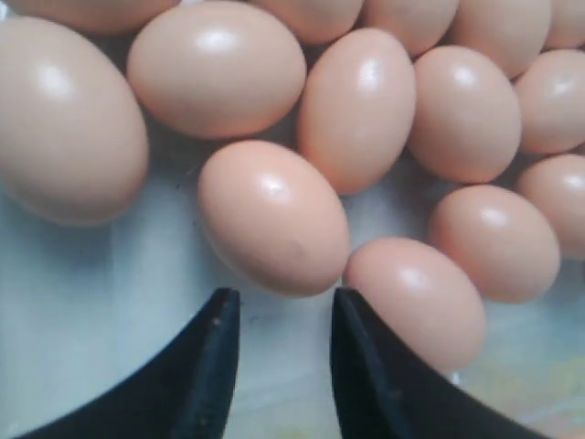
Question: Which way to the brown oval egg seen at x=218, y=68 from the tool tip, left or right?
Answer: Pretty sure it's left.

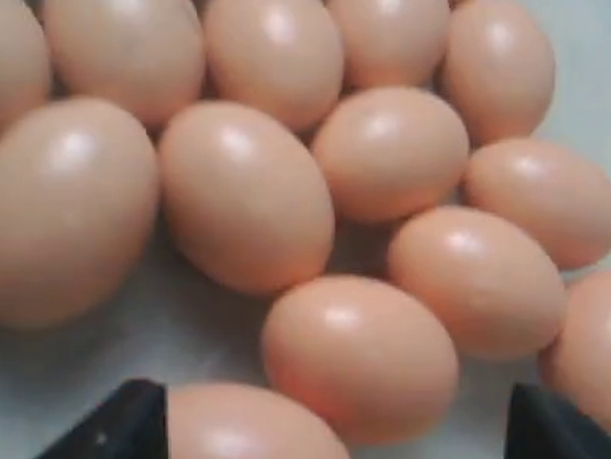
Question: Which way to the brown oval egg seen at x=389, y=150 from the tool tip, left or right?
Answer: Pretty sure it's right.

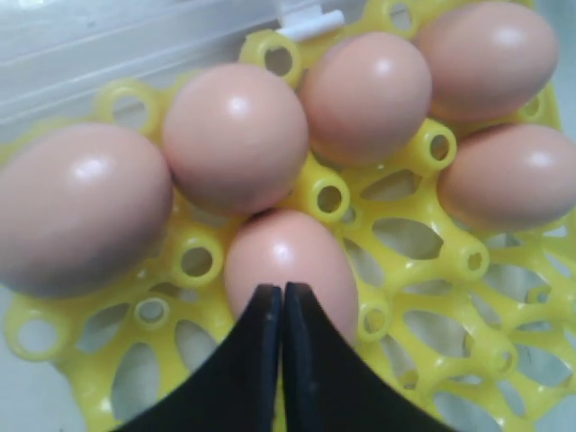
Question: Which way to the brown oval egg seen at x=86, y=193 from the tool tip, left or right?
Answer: Pretty sure it's left.

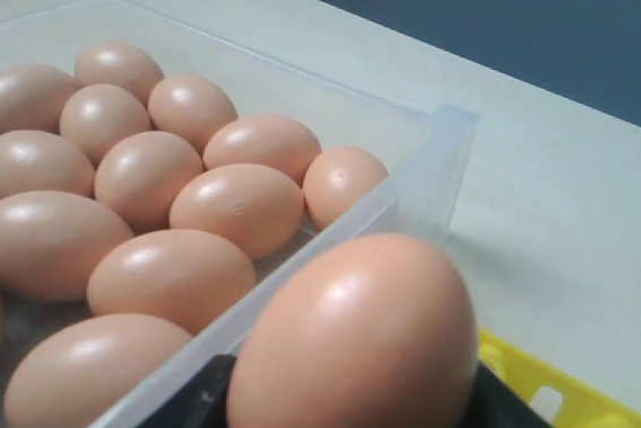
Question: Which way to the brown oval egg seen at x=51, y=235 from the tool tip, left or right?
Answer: Pretty sure it's left.

